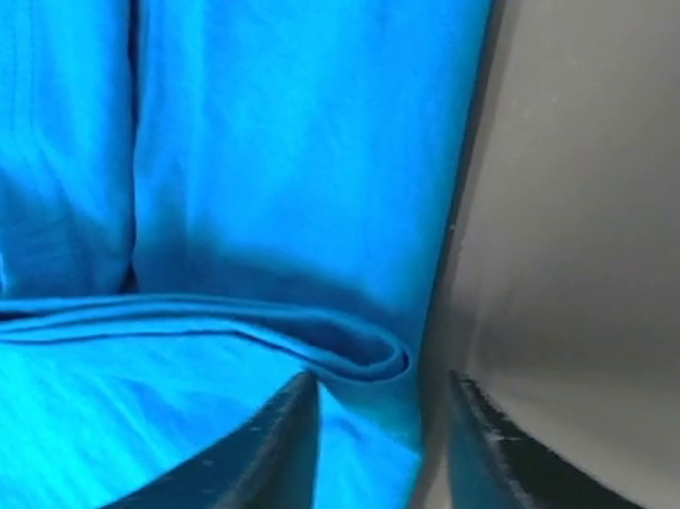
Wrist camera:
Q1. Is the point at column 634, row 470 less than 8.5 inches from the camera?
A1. Yes.

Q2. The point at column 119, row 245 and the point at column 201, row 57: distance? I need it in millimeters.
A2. I'd say 58 millimeters.

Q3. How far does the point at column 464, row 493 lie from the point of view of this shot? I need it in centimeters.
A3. The depth is 9.8 centimeters.

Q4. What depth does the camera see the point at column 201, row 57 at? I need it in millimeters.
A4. 159 millimeters from the camera.

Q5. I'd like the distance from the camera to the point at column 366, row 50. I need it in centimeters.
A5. The point at column 366, row 50 sits about 13.5 centimeters away.

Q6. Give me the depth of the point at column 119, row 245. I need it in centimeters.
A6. That's 19.0 centimeters.

